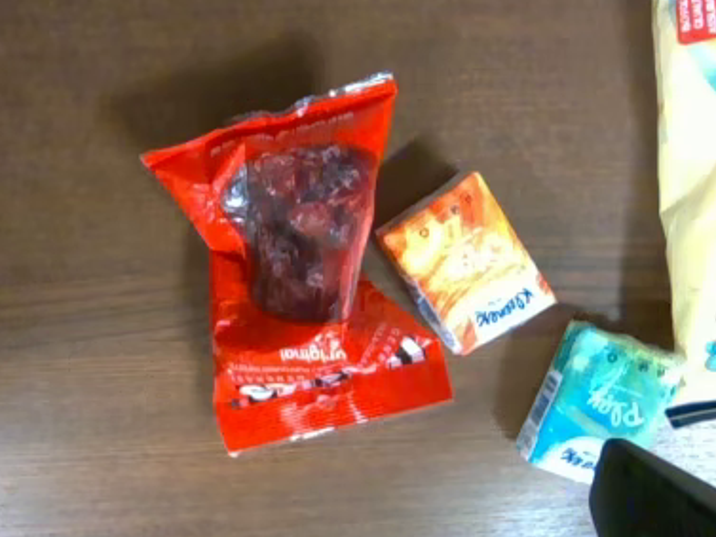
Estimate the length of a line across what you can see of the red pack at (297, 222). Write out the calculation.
True size ≈ 14.3 cm
Edges: (266, 113), (355, 422)
Size in the image = √((355 - 266)² + (422 - 113)²) = 322 px
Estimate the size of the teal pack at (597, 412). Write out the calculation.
True size ≈ 7.6 cm
Edges: (568, 478), (631, 338)
Size in the image = √((631 - 568)² + (478 - 338)²) = 154 px
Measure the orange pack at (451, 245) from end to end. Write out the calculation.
True size ≈ 7.3 cm
Edges: (423, 199), (504, 330)
Size in the image = √((504 - 423)² + (330 - 199)²) = 154 px
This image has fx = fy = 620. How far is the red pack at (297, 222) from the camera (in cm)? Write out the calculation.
Depth = focal length × true size / size in the image = 620 × 14.3 / 322 = 27.5 cm
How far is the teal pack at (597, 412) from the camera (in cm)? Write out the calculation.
Depth = focal length × true size / size in the image = 620 × 7.6 / 154 = 30.6 cm
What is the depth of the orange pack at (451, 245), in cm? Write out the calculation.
Depth = focal length × true size / size in the image = 620 × 7.3 / 154 = 29.4 cm
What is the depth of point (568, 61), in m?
0.30
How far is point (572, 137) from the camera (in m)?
0.31
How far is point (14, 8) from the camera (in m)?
0.29
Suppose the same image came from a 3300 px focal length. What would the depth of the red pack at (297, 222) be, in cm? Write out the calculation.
Depth = focal length × true size / size in the image = 3300 × 14.3 / 322 = 146.6 cm
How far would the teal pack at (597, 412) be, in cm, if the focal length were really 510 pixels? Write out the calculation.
Depth = focal length × true size / size in the image = 510 × 7.6 / 154 = 25.2 cm
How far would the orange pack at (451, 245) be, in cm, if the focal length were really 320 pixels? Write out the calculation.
Depth = focal length × true size / size in the image = 320 × 7.3 / 154 = 15.2 cm
